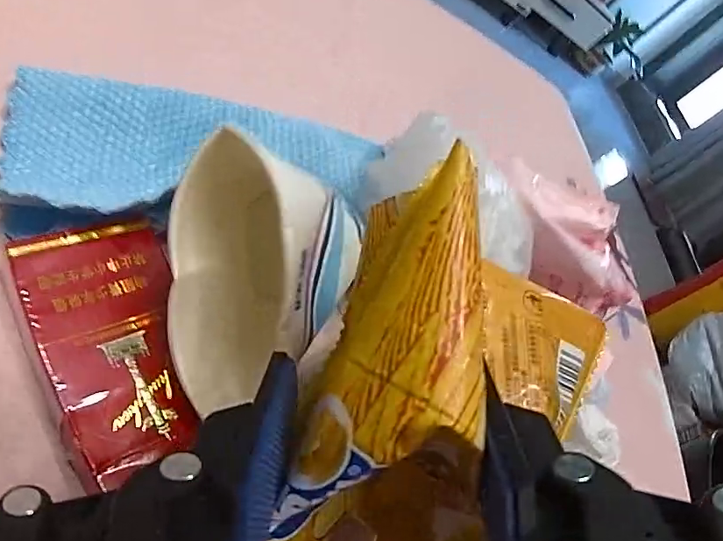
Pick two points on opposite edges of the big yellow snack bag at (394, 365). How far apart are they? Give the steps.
Real span ≈ 3.0 cm
Opposite edges: (333, 350), (484, 387)
Span in the image = √((484 - 333)² + (387 - 350)²) = 155 px
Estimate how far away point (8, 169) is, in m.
0.167
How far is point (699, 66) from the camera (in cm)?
251.8
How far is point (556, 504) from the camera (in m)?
0.071
